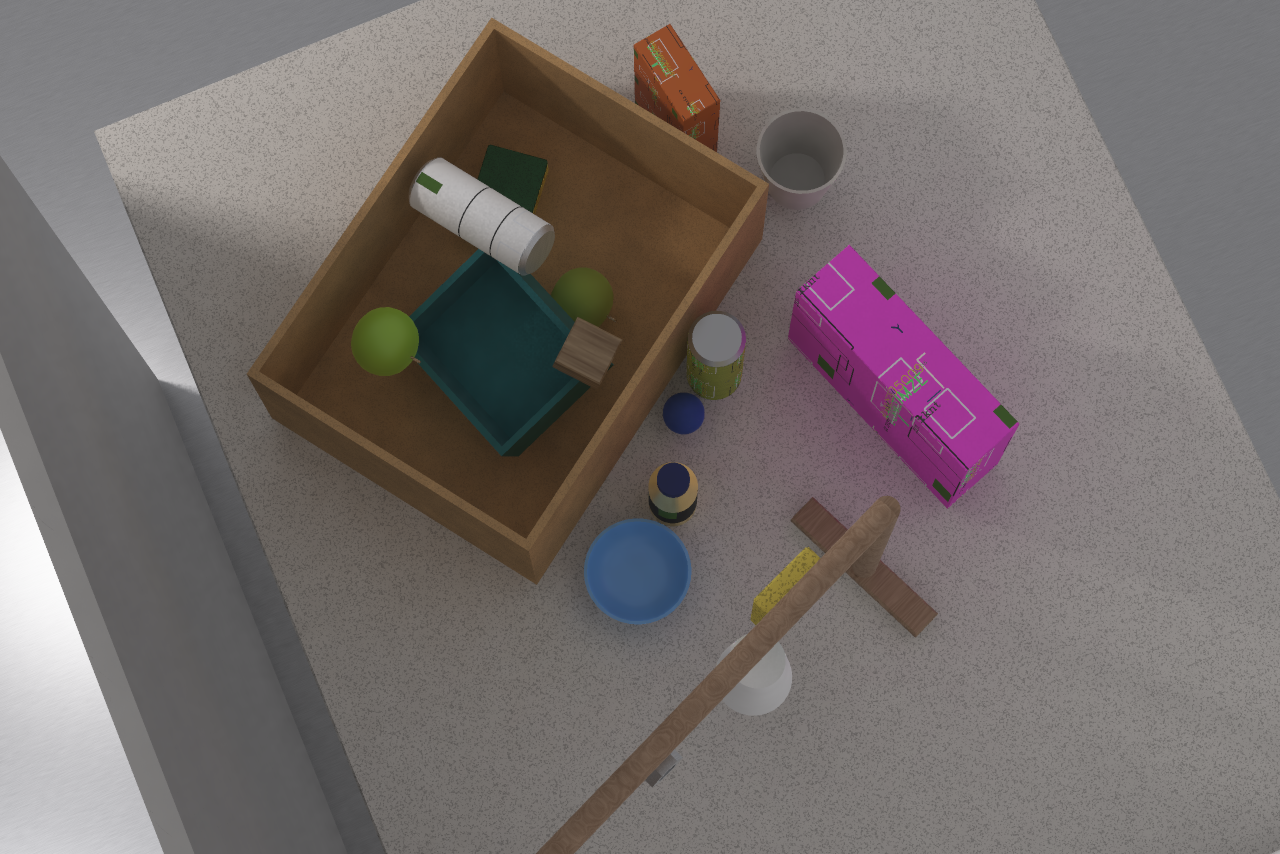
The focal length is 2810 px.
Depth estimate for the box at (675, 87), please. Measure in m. About 2.56m
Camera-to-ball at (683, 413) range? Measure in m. About 2.63m
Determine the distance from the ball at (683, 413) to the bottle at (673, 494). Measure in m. About 0.11m
